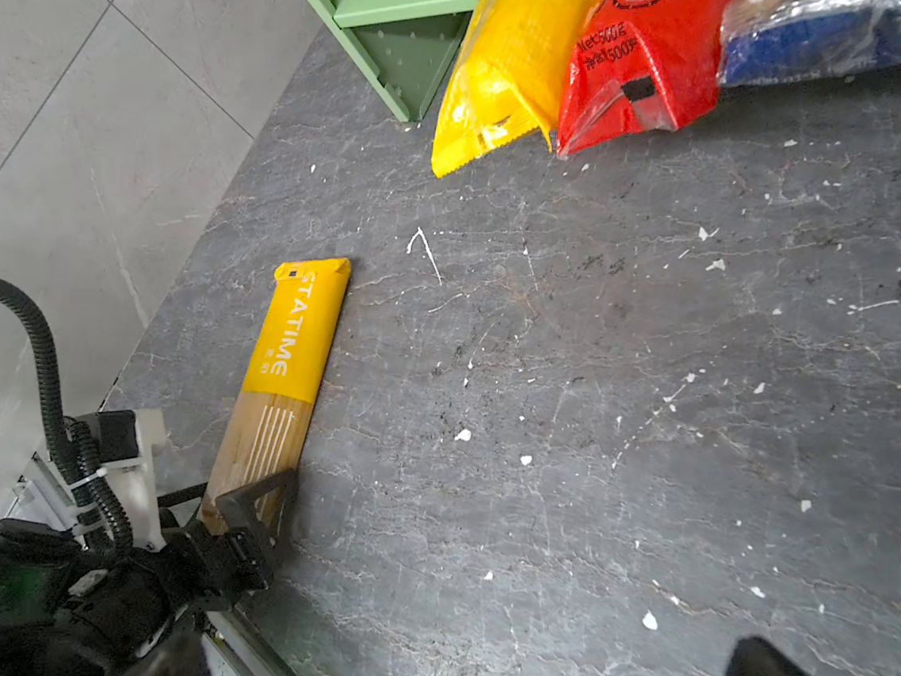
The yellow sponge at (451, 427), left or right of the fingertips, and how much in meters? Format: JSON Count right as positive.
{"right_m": null}
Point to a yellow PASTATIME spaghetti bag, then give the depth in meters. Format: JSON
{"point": [289, 349], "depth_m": 0.470}
